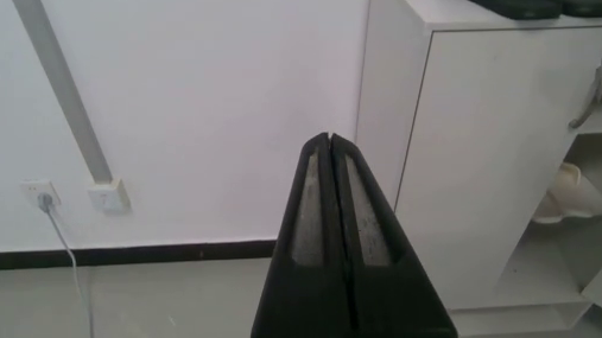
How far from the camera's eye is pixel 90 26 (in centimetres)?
58.6

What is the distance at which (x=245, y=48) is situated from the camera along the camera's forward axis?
24.73 inches

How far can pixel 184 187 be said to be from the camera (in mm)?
801

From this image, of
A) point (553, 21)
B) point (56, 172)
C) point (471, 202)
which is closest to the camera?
point (553, 21)

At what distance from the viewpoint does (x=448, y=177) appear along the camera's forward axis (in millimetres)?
503

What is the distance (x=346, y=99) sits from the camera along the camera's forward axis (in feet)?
2.30

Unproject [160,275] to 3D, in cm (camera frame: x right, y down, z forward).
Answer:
(-33.3, 25.3, 91.3)

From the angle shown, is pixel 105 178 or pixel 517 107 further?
pixel 105 178

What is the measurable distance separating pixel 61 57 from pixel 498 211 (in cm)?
71.7

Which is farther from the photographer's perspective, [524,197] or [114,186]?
[114,186]

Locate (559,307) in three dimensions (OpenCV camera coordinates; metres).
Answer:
(0.577, 0.310, 0.859)

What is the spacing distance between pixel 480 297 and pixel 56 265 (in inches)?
36.98

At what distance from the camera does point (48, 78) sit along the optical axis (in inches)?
23.90

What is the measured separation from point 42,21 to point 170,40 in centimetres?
18.6

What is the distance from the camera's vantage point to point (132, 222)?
2.792 feet

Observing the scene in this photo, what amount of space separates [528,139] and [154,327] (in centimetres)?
79.6

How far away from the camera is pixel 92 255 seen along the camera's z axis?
0.90 m

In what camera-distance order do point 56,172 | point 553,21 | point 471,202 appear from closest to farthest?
1. point 553,21
2. point 471,202
3. point 56,172

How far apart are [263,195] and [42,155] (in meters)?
0.43

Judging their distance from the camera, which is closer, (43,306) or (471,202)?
(471,202)

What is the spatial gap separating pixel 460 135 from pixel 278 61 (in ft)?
1.07

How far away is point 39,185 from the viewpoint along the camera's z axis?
2.510ft

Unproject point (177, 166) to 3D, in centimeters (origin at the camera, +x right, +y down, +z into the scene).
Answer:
(-24.6, -0.5, 76.4)
